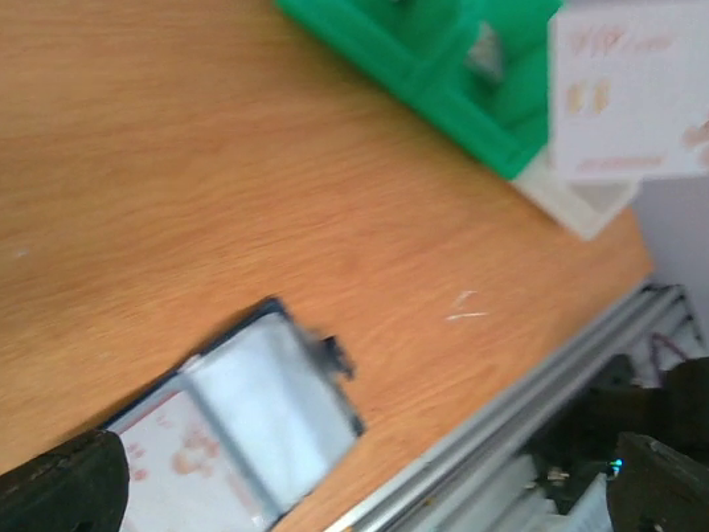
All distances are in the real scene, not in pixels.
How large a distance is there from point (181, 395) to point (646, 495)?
22.4cm

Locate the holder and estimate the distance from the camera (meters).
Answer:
[242, 429], 0.272 meters

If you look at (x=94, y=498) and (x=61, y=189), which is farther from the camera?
(x=61, y=189)

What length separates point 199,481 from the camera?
25.1 centimetres

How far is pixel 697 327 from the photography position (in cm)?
68.5

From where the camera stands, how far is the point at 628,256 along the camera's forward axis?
617 mm

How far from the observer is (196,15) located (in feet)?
1.08

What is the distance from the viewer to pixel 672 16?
0.523 ft

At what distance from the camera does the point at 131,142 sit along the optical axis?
0.940 feet

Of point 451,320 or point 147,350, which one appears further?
point 451,320

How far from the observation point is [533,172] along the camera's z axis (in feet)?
1.46

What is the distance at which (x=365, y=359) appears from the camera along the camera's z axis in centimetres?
34.7

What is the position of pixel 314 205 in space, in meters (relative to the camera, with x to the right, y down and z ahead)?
(-0.027, -0.040, 0.350)

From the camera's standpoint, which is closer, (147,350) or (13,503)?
(13,503)

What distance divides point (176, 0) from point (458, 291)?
284 mm

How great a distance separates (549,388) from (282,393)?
0.28 meters

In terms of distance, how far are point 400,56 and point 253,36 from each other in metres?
0.10

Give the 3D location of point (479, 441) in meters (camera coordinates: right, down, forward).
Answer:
(0.097, 0.136, 0.395)
